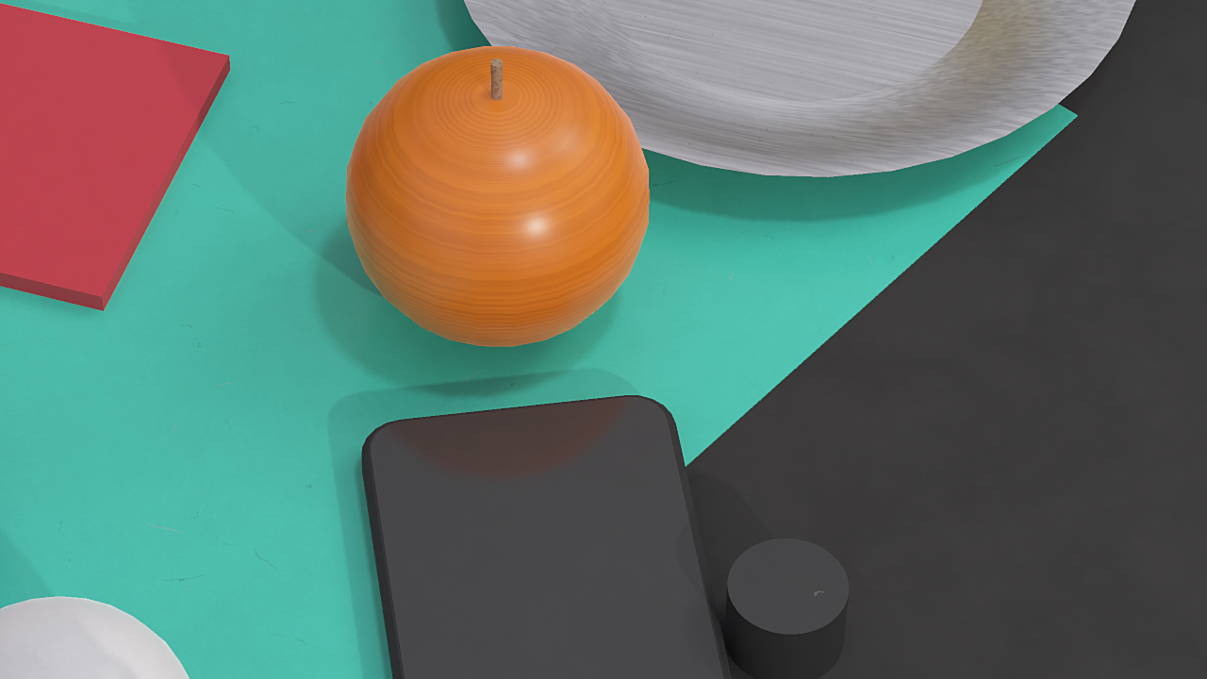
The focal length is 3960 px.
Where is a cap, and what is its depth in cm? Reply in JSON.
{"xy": [785, 610], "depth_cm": 81.8}
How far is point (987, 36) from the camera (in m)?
0.947
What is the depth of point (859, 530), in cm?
85.5
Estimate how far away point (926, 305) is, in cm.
89.9
